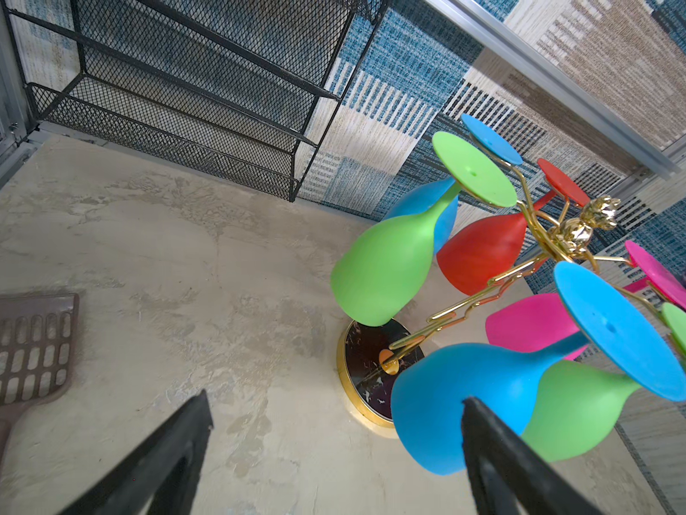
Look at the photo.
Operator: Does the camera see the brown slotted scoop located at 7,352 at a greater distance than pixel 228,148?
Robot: no
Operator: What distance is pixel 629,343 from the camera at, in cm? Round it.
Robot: 15 cm
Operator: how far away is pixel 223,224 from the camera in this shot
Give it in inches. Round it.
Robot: 18 in
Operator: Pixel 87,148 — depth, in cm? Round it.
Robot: 43 cm
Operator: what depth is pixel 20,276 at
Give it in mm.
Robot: 300 mm
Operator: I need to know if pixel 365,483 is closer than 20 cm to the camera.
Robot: no
